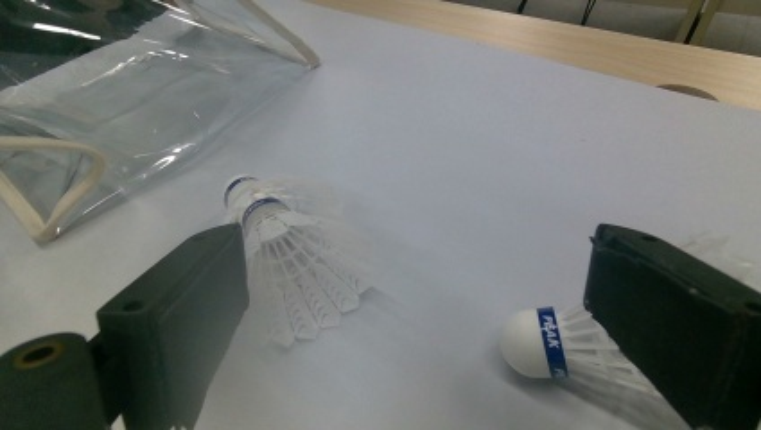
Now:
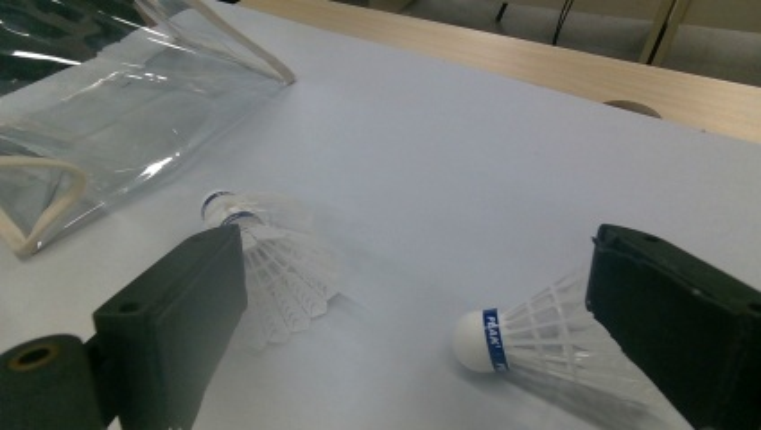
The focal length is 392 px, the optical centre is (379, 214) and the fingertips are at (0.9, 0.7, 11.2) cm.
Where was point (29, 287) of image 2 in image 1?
[47, 274]
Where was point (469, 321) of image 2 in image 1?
[521, 321]
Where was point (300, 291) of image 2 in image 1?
[330, 283]
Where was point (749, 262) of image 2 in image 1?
out of view
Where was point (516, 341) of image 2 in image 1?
[575, 344]
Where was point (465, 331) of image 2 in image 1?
[516, 332]
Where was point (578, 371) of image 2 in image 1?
[644, 380]
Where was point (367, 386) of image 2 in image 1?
[404, 389]
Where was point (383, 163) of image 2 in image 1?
[414, 150]
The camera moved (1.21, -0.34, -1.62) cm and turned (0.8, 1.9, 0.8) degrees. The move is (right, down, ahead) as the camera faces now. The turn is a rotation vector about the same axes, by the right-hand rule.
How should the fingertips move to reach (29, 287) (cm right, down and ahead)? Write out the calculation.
Match in image 1: (47, 274)
Lens distortion: small
Corrected for the turn = (47, 274) rotated by (-0.8, -1.9, -0.8) degrees = (24, 286)
Parallax in x = 24 - 29 = -5 px, too small to triangulate
Estimated depth ≈ 24.2 cm
Right of the camera ≈ -21.9 cm
Down from the camera ≈ 4.6 cm
Offset = (right, down, depth) - fingertips = (-21.9, 4.6, 24.2) - (0.9, 0.7, 11.2) = (-22.8, 3.9, 13.0) cm
Is that point where the fingertips would close? no
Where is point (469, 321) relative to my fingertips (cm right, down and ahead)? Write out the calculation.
Match in image 1: (521, 321)
Lens distortion: small
Corrected for the turn = (521, 321) rotated by (-0.8, -1.9, -0.8) degrees = (508, 324)
Parallax in x = 508 - 469 = 39 px
Pixels from centre = 508 - 379 = 129 px
Depth = (focal length × move right - pixels from centre × move ahead) / parallax = (392 × 1.21 - 129 × (-1.62)) / 39 = (474.32 - (-208.98)) / 39 = 683.3 / 39 = 17.5 cm
Right of the camera = (x - centre x) × depth / focal length = (469 - 379) × 17.5 / 392 = 4.0 cm
Down from the camera = (y - centre y) × depth / focal length = (321 - 214) × 17.5 / 392 = 4.8 cm
Offset = (right, down, depth) - fingertips = (4.0, 4.8, 17.5) - (0.9, 0.7, 11.2) = (3.1, 4.1, 6.3) cm
Is that point where the fingertips would close? no
